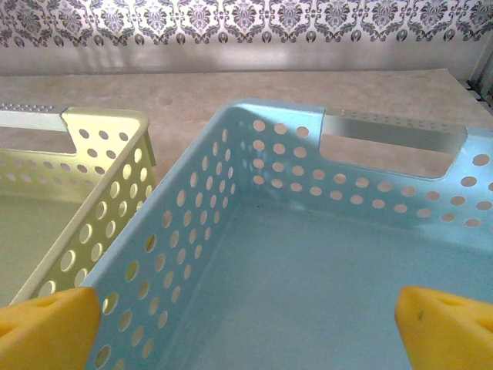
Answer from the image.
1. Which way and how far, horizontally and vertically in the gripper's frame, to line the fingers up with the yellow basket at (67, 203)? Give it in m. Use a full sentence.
To center the yellow basket at (67, 203) on the tool axis, the gripper moves 0.149m left and 0.048m down.
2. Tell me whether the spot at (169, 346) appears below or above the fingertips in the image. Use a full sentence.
In the image, the spot at (169, 346) is below the fingertips.
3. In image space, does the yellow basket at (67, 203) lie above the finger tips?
Yes.
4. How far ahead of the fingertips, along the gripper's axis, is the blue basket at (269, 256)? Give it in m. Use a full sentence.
The axial distance from the jaws to the blue basket at (269, 256) is 0.097m.
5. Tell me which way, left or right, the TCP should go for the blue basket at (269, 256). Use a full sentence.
The blue basket at (269, 256) lies to the gripper's right.
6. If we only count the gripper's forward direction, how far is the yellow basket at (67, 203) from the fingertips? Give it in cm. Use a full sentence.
Projected onto the approach axis, the distance from the fingertips to the yellow basket at (67, 203) comes to 15.1cm.
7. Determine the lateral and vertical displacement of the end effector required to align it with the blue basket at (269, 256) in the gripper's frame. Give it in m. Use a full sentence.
In the gripper's own frame, pointing the fingers straight at the blue basket at (269, 256) calls for a shift of 0.016m right and 0.059m down.
